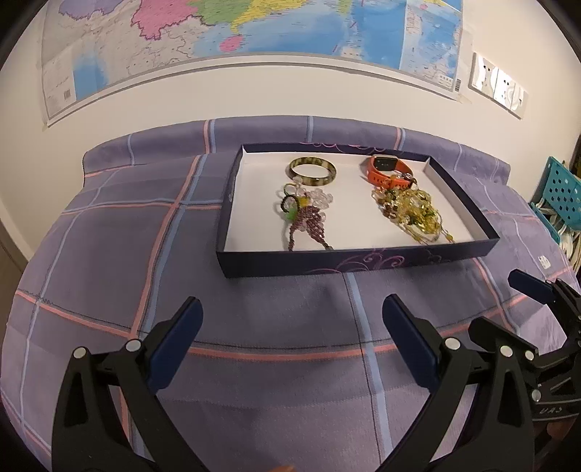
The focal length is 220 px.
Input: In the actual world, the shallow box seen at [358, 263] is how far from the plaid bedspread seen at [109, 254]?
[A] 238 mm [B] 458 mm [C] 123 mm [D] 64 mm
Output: [A] 238 mm
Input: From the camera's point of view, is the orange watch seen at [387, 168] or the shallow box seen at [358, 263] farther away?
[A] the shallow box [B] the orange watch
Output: [B] the orange watch
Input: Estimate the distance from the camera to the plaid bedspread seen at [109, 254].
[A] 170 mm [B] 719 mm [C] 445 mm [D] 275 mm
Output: [A] 170 mm
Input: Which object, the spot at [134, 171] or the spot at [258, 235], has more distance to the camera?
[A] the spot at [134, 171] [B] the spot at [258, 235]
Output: [A] the spot at [134, 171]
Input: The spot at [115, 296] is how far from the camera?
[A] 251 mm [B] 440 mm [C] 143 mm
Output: [C] 143 mm
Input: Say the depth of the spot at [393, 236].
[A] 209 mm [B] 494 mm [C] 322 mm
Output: [A] 209 mm
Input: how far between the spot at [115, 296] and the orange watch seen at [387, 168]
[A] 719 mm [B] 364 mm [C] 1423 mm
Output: [B] 364 mm
